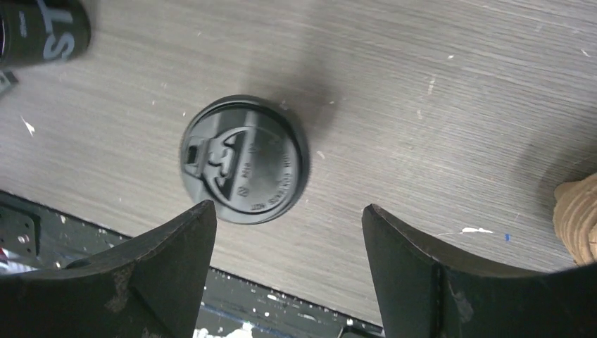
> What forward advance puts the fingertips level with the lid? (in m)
Roughly 0.051 meters ahead of the tips.
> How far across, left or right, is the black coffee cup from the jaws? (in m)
Maybe 0.197 meters to the left.
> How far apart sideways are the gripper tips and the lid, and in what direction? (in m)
Looks like 0.029 meters to the left.
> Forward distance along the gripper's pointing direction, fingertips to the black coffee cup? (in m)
0.162 meters ahead.
